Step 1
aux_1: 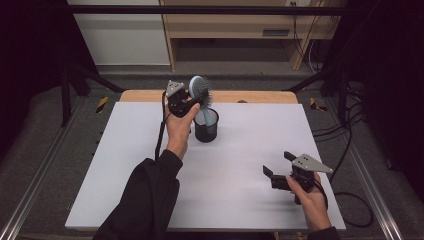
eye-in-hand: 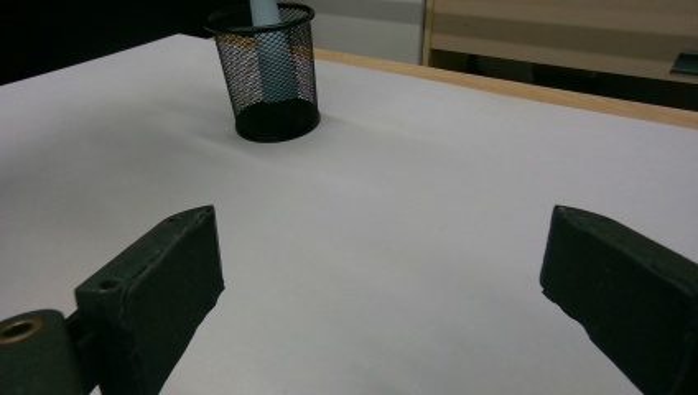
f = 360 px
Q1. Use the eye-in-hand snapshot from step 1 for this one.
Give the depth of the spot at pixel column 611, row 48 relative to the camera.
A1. About 112.8 cm from the camera.

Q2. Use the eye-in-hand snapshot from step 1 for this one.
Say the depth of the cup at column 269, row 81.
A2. About 29.4 cm from the camera.

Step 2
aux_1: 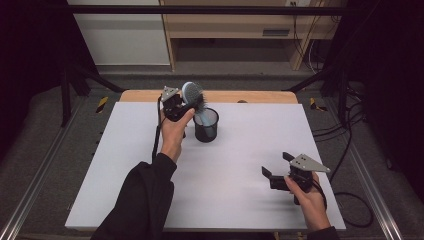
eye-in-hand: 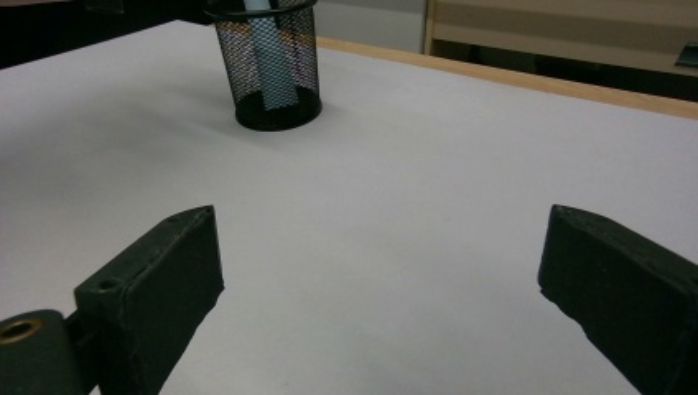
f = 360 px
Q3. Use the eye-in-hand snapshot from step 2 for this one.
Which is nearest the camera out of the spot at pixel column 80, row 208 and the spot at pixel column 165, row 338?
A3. That's the spot at pixel column 165, row 338.

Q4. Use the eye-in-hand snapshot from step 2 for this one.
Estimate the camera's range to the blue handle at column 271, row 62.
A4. 28.4 cm, roughly.

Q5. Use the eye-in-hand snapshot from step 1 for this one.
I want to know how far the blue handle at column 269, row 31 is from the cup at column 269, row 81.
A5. Approximately 3.9 cm.

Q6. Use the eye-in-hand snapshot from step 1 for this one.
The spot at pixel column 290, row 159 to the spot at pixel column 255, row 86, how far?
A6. ~6.6 cm

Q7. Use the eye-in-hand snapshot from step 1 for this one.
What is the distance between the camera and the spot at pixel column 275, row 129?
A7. Depth: 32.1 cm.

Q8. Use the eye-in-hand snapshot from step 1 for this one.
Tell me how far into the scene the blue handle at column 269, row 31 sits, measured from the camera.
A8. Close to 26.8 cm.

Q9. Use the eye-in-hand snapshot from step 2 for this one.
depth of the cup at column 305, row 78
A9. Maybe 30.6 cm.

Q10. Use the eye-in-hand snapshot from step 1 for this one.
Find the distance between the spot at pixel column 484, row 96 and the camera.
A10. Around 38.3 cm.

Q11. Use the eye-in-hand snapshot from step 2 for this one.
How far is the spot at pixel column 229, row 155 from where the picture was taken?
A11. It's 29.2 cm away.

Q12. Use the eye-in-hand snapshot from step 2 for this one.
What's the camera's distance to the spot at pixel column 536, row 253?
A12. Maybe 20.4 cm.

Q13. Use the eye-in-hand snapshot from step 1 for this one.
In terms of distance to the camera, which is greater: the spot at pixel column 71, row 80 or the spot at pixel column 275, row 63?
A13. The spot at pixel column 71, row 80 lies farther out.

